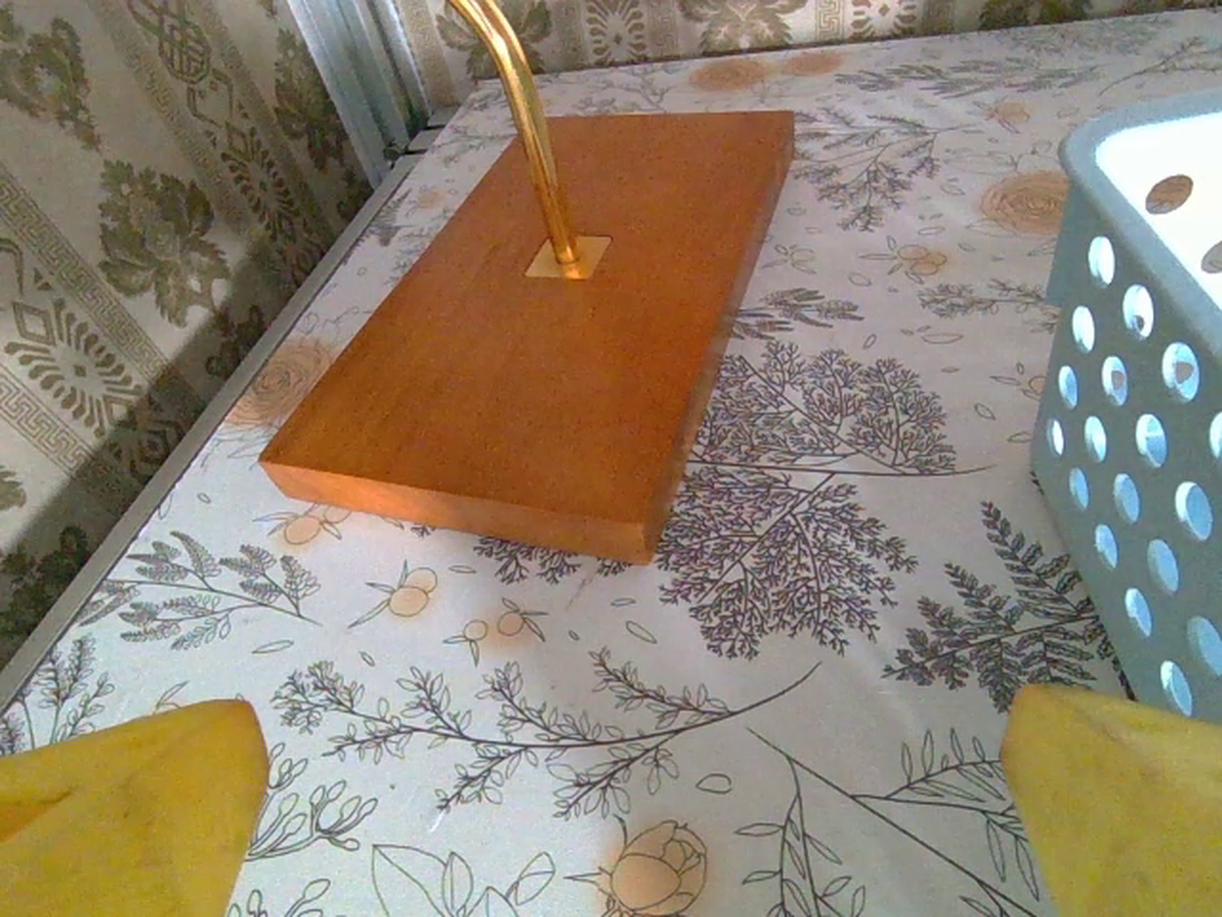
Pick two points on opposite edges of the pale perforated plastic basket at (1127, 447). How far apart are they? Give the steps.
Physical span ≈ 10.7 cm
Edge pixels: (1127, 109), (1127, 675)
Apparent span = 675 - 109 = 566 px
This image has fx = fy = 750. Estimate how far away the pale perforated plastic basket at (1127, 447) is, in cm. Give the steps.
Distance from the camera = focal length * physical span / apparent span = 750 * 10.7 / 566 = 14.2 cm
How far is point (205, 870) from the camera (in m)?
0.083
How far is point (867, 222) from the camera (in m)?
0.269
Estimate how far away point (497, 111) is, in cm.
39.7
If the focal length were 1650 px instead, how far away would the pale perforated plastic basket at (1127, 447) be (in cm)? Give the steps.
Distance from the camera = focal length * physical span / apparent span = 1650 * 10.7 / 566 = 31.2 cm
